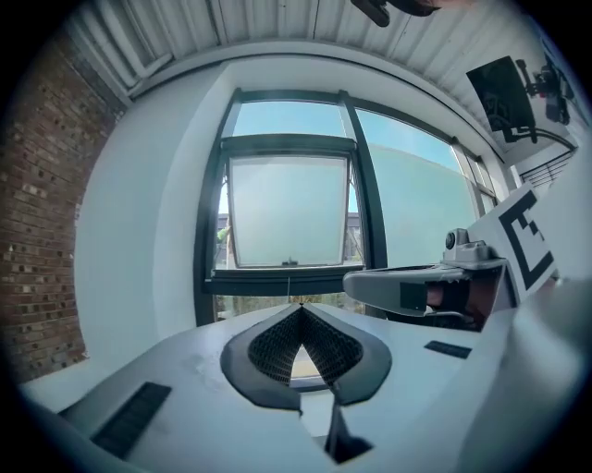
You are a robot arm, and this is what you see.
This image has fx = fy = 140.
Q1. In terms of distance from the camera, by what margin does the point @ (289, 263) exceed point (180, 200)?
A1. approx. 21.4 inches

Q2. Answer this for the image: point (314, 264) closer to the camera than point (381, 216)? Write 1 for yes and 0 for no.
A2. 0

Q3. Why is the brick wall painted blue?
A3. The brick wall isn't blue; it's reddish-brown.

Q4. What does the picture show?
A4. A fisheye view from a gripper with dark, ridged fingers, facing dark-framed windows in a room with a brick wall on the left and a pale ceiling.

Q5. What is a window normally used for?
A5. It lets in light and, when opened, fresh air.

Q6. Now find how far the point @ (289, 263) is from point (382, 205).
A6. approx. 29.6 inches

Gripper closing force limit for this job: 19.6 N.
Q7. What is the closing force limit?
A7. The closing force limit is 19.6 N.

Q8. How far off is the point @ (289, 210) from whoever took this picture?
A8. approx. 37.1 inches

